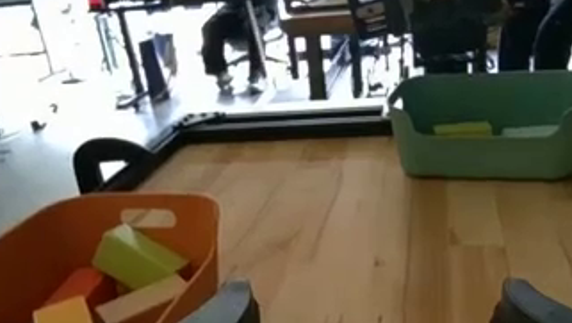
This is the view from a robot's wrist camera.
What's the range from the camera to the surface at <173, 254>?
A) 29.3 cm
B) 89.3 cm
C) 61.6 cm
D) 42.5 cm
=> D)
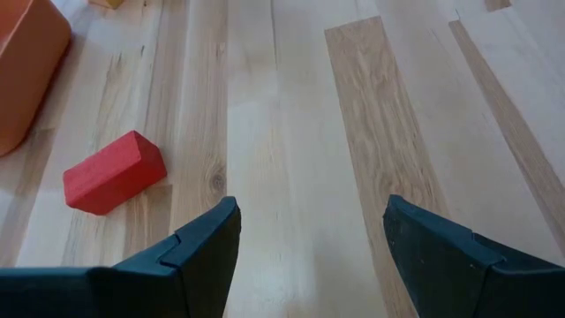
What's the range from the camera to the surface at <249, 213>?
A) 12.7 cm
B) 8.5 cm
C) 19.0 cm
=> C)
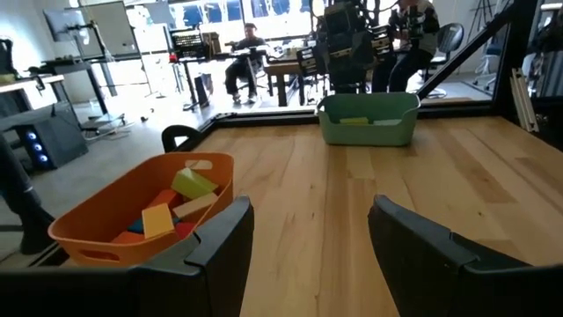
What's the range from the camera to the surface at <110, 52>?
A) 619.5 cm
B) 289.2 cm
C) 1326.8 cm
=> B)
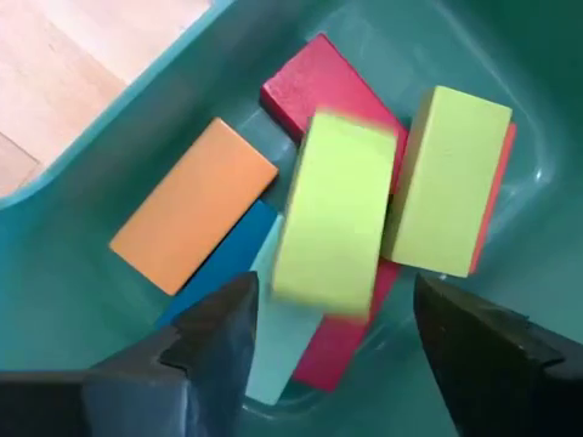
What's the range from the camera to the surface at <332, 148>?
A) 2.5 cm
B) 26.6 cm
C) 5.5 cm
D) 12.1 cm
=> D)
